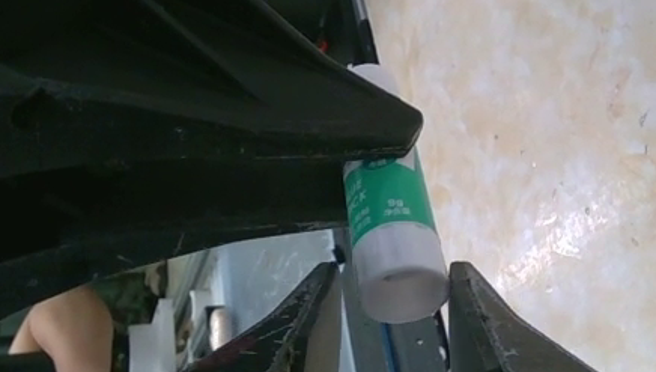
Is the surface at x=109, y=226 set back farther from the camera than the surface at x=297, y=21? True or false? false
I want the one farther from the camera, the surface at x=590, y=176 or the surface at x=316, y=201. the surface at x=590, y=176
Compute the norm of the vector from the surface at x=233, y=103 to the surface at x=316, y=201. 1.4 in
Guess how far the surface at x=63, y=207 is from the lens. 5.9 in
